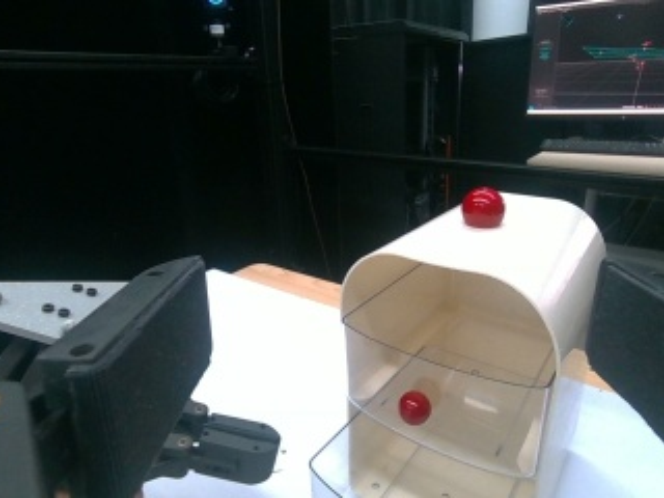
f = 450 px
Input: Estimate how far from the lens the cabinet at (532, 258) is.
Output: about 0.23 metres
Input: Looking at this photo, what's the depth of the monitor at (635, 52)?
Output: about 1.32 metres
Input: For this image, determine the depth of the surface at (472, 260).
Output: about 0.22 metres
Input: the surface at (189, 23) or the surface at (7, 102) nearer to camera
Output: the surface at (7, 102)
Input: I'd like the distance from the camera to the surface at (459, 102).
Output: about 2.03 metres
Input: Need the farther of the surface at (480, 218) and the surface at (227, 191) from the camera.
Output: the surface at (227, 191)
